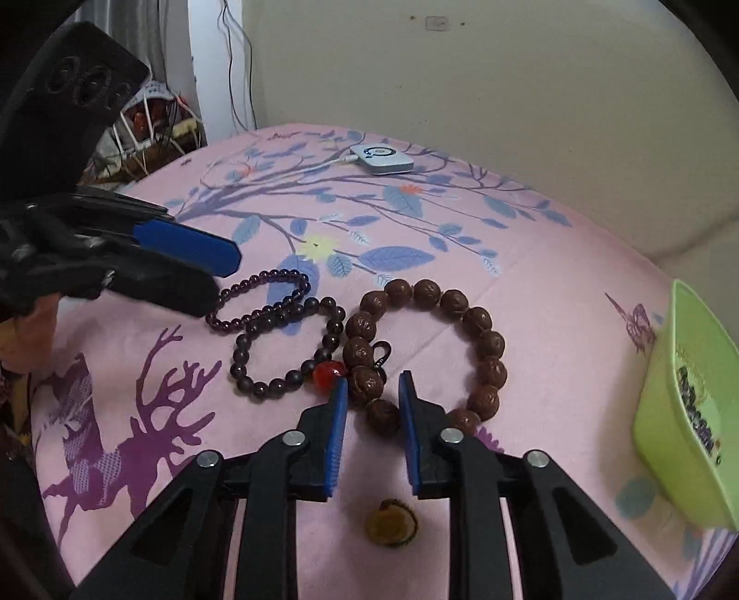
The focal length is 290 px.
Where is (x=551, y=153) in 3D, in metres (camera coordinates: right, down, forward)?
(0.214, -0.194, 0.246)

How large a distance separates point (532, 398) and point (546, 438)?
24 mm

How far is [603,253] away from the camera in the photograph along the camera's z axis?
230mm

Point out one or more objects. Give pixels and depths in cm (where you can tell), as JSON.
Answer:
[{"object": "cable", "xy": [348, 159]}, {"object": "pink printed cloth", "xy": [530, 276], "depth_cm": 19.6}, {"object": "green plastic tray", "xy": [688, 415]}, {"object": "red bead", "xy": [330, 376]}]

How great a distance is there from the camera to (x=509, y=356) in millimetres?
149

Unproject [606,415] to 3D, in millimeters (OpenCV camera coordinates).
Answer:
(141, 60, 119)

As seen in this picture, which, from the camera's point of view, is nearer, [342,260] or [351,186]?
[342,260]

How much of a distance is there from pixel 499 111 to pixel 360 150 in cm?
19.1

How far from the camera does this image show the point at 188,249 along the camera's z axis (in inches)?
4.44

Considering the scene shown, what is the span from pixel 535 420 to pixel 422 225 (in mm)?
178

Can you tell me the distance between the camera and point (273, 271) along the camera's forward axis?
0.609 feet

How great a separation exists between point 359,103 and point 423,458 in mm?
518

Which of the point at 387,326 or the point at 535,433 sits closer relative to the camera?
the point at 535,433

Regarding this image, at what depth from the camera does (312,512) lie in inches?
3.86

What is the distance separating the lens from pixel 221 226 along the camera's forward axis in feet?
0.778

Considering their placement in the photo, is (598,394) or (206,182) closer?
(598,394)

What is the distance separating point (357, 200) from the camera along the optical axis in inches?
10.26

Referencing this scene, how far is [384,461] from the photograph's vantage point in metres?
0.114
